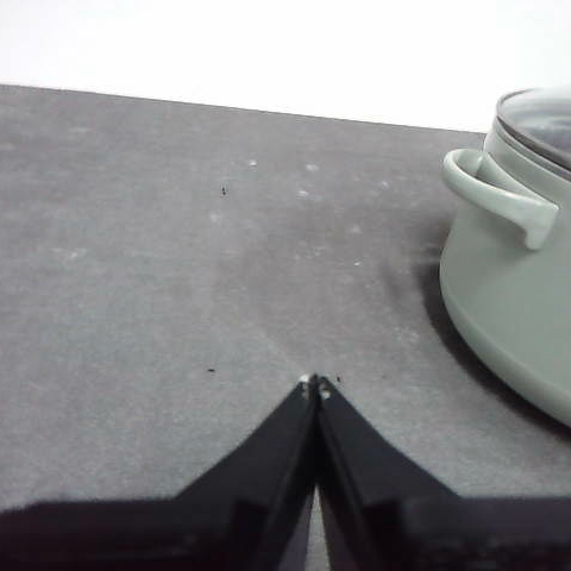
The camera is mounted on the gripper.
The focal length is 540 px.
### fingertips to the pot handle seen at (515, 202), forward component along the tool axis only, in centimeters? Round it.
about 13 centimeters

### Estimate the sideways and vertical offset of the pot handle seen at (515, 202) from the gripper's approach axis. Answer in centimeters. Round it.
9 centimeters to the right and 2 centimeters up

